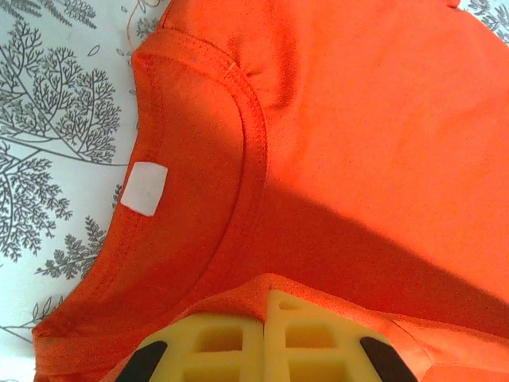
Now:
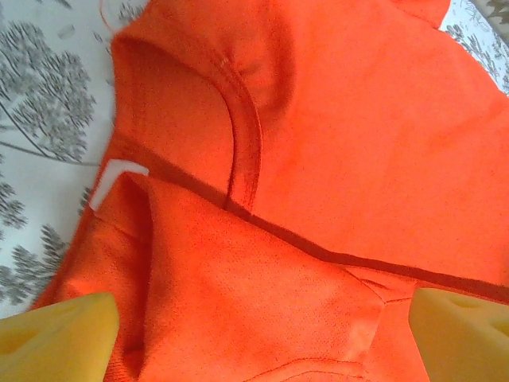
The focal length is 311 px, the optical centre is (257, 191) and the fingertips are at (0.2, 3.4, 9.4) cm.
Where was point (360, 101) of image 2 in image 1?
[366, 92]
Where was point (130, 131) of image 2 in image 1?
[151, 136]
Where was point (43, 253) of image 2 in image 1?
[87, 239]
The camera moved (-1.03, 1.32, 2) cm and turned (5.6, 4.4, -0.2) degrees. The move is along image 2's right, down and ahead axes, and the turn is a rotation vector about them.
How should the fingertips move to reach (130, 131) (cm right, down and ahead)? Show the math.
Match in image 1: (151, 136)
Lens distortion: small
With the camera's turn undone = (151, 136) rotated by (-5.6, -4.4, 0.2) degrees = (125, 165)
Parallax in y = 165 - 131 = 34 px
Pixels from centre = 165 - 191 = -26 px
Depth = (focal length × move down - pixels from centre × move ahead) / parallax = (311 × 1.32 - (-26) × 2) / 34 = (410.52 - (-52)) / 34 = 462.52 / 34 = 13.6 cm
Right of the camera = (x - centre x) × depth / focal length = (130 - 257) × 13.6 / 311 = -5.6 cm
Down from the camera = (y - centre y) × depth / focal length = (131 - 191) × 13.6 / 311 = -2.6 cm
From the fingertips = (right, down, depth) - fingertips = (-5.6, -2.6, 13.6) - (0.2, 3.4, 9.4) = (-5.8, -6.0, 4.2) cm
Between the fingers? no
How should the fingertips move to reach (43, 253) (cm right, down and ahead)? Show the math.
Match in image 1: (87, 239)
Lens distortion: small
With the camera's turn undone = (87, 239) rotated by (-5.6, -4.4, 0.2) degrees = (50, 273)
Parallax in y = 273 - 253 = 20 px
Pixels from centre = 273 - 191 = 82 px
Depth = (focal length × move down - pixels from centre × move ahead) / parallax = (311 × 1.32 - 82 × 2) / 20 = (410.52 - 164) / 20 = 246.52 / 20 = 12.3 cm
Right of the camera = (x - centre x) × depth / focal length = (43 - 257) × 12.3 / 311 = -8.5 cm
Down from the camera = (y - centre y) × depth / focal length = (253 - 191) × 12.3 / 311 = 2.5 cm
From the fingertips = (right, down, depth) - fingertips = (-8.5, 2.5, 12.3) - (0.2, 3.4, 9.4) = (-8.7, -0.9, 2.9) cm
Between the fingers? no
